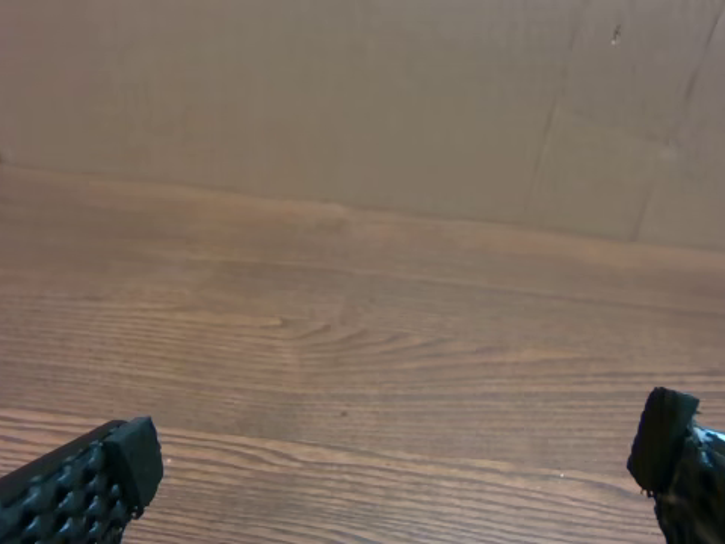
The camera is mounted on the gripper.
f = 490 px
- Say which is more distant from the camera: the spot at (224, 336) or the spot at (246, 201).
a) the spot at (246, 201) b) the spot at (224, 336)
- a
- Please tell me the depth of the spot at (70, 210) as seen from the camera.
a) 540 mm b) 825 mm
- a
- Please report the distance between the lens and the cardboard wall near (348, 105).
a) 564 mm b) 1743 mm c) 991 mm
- a
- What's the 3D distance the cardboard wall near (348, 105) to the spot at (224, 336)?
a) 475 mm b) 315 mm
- b
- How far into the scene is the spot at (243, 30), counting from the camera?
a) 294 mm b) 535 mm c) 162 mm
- b
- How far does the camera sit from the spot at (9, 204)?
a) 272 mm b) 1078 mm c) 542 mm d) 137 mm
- c
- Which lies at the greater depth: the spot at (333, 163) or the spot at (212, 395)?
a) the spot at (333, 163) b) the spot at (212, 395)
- a
